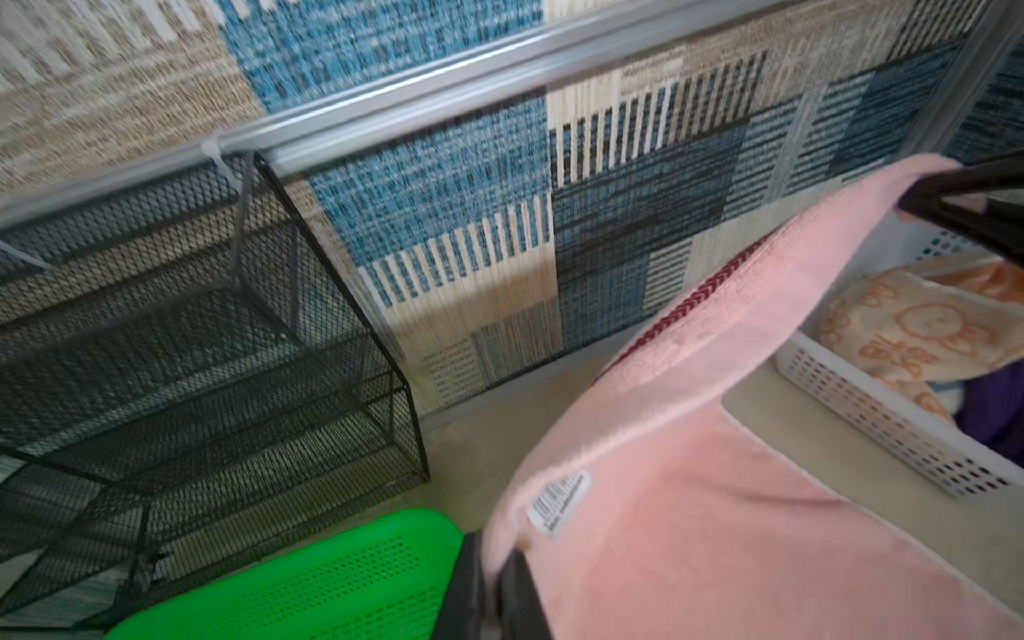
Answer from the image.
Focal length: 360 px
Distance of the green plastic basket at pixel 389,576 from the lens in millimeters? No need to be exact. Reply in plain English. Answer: The camera is 377 millimetres from the green plastic basket at pixel 389,576.
